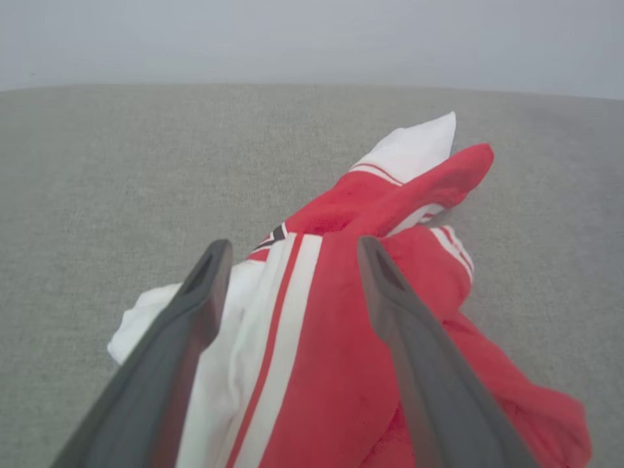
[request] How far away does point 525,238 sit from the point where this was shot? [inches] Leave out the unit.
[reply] 9.7
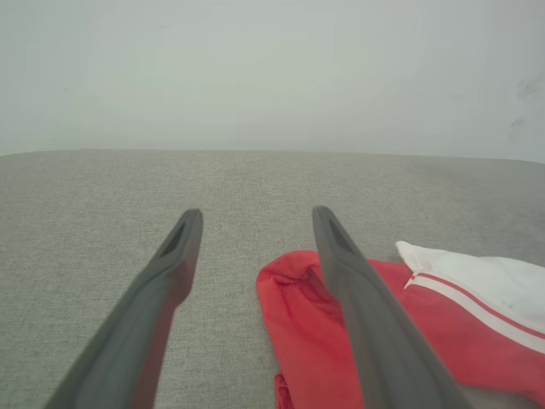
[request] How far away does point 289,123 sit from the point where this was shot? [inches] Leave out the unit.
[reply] 24.8
